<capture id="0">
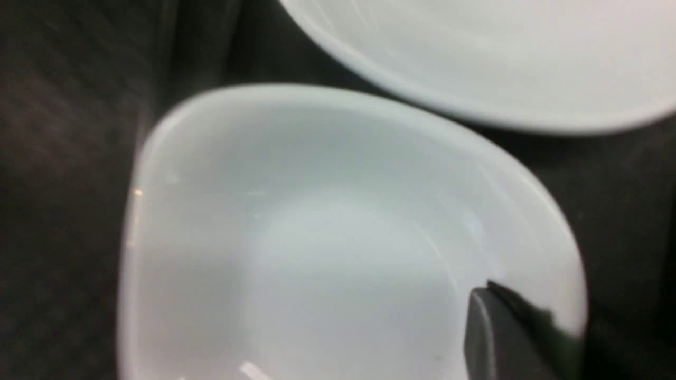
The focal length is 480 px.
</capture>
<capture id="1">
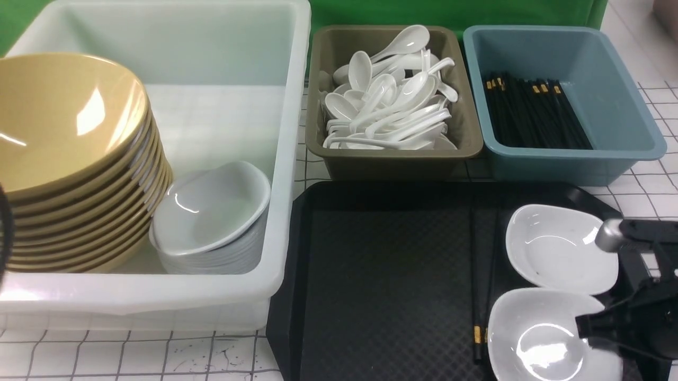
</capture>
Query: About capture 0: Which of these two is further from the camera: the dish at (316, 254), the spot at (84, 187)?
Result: The spot at (84, 187)
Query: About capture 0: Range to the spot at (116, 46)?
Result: 168 millimeters
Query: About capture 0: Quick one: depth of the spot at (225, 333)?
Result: 146 millimeters
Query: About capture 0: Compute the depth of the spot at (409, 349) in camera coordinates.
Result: 143 millimeters
